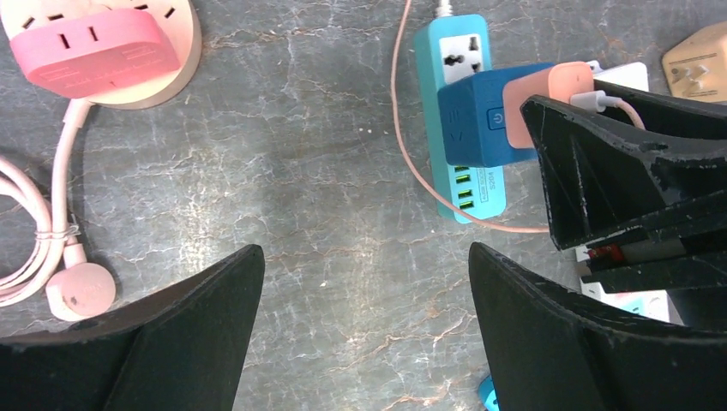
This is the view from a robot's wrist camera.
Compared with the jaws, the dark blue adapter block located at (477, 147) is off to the right.
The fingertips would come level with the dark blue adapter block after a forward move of ten centimetres.
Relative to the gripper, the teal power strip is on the right.
